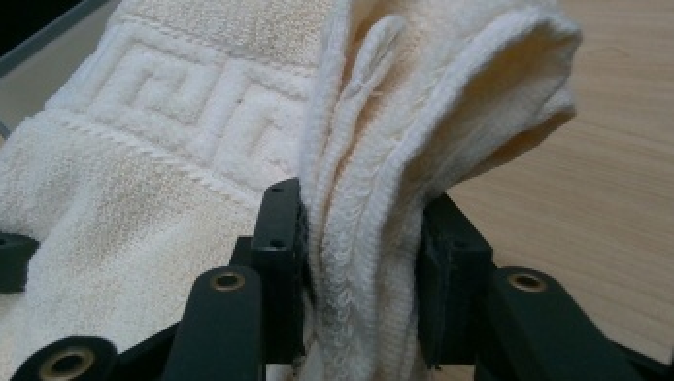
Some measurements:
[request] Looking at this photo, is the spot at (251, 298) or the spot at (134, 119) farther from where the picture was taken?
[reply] the spot at (134, 119)
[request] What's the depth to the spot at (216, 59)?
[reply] 0.113 meters
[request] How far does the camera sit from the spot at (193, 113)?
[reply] 0.111 meters
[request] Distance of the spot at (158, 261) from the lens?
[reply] 0.098 meters
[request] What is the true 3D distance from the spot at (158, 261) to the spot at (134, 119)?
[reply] 0.045 meters
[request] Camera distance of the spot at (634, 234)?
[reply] 0.194 meters
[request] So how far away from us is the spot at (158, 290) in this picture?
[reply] 0.095 meters
